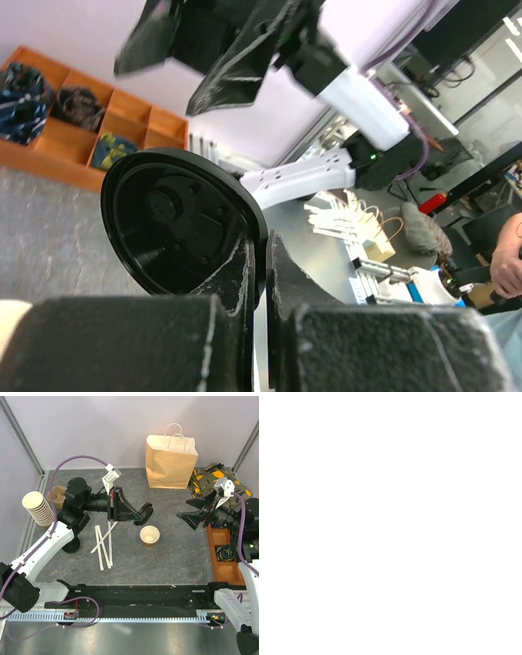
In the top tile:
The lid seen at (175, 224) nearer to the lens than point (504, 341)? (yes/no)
Yes.
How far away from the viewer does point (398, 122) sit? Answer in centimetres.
The depth is 47 cm.
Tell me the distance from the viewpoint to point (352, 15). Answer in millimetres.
693 mm or so.
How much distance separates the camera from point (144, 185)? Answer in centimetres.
Roughly 16 cm.
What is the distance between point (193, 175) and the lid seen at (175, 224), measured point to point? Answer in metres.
I'd say 0.04 m.
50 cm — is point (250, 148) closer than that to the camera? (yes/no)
No.
